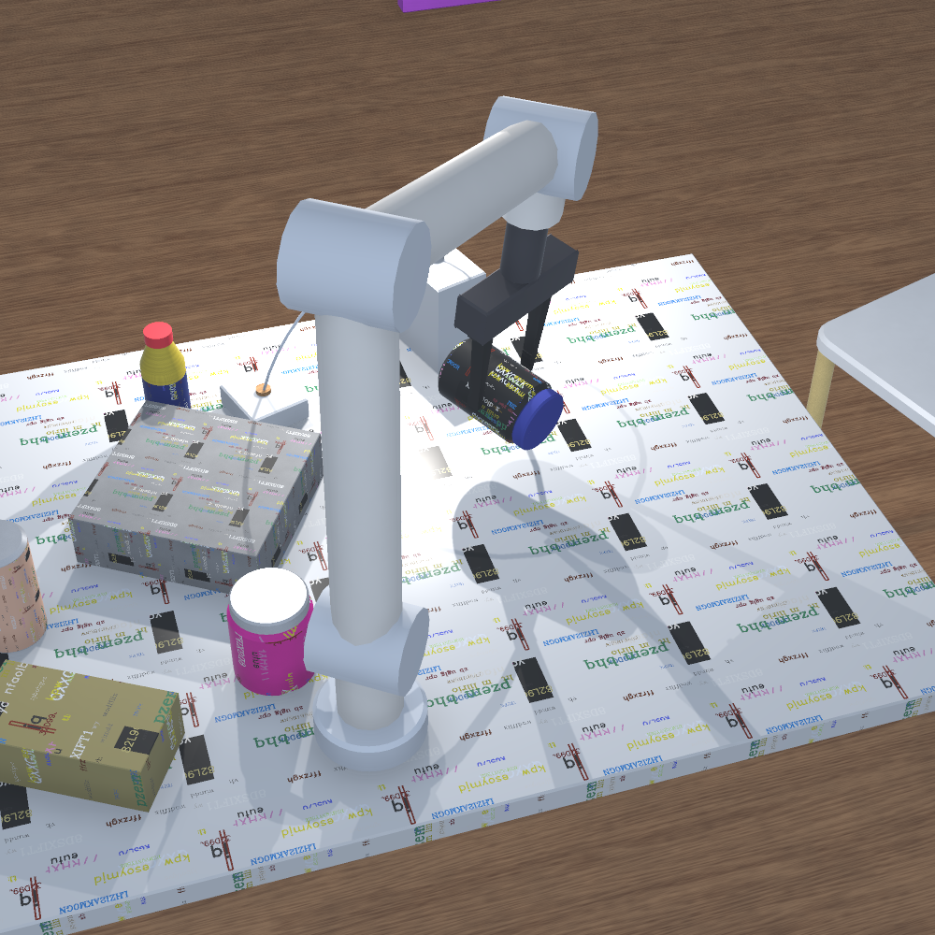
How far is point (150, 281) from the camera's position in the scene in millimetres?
3176

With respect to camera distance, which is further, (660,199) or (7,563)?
(660,199)

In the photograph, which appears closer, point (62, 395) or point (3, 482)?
point (3, 482)

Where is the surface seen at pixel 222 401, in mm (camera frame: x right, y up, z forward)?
(-278, 75, 1803)

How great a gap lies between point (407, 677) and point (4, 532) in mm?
410

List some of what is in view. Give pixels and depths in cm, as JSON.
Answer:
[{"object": "bottle", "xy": [164, 367], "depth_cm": 169.0}, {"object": "jar", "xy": [269, 630], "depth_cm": 142.9}]

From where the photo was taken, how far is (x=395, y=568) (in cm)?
130.6

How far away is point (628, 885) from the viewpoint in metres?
2.155

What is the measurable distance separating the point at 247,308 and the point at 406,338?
129.2cm

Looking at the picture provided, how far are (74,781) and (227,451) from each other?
40.6 centimetres

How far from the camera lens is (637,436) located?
1776mm

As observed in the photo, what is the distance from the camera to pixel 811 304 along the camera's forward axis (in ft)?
10.334

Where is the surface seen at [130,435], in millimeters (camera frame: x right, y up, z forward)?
(-354, 34, 1671)

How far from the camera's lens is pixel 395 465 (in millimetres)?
1232

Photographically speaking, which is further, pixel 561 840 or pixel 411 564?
pixel 561 840

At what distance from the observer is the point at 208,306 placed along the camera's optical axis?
10.230 feet

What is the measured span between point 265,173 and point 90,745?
7.510 feet

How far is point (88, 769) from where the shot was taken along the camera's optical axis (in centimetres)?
136.9
